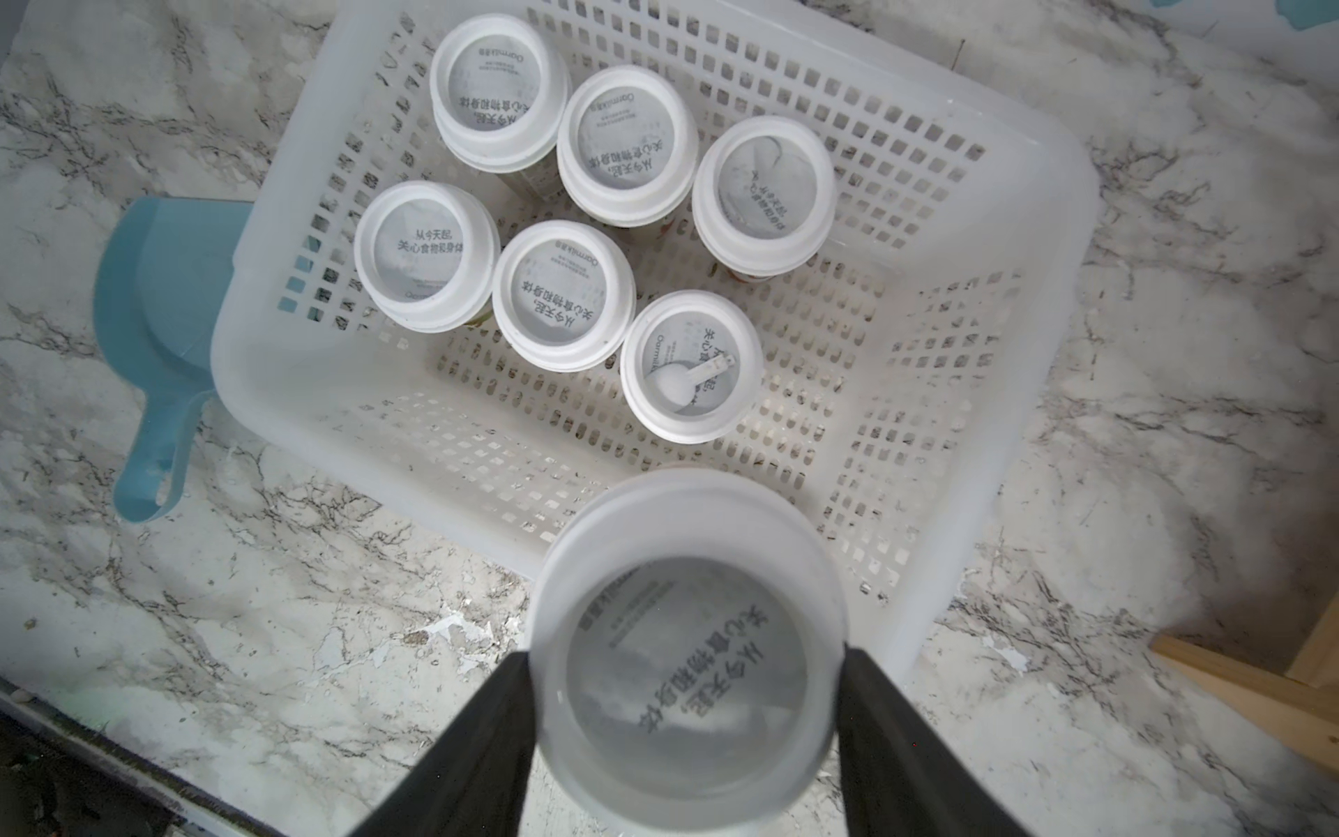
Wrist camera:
[request] With fingers that open to 3cm, is the lid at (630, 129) too wide for the gripper to close around it? (Y/N)
[reply] Y.
[request] In the camera view, which way is the lid from the white basket at (913, 329): left or right?
[reply] Left.
[request] with the white basket at (913, 329) as reference, is the lid up or down in the image
[reply] Up.
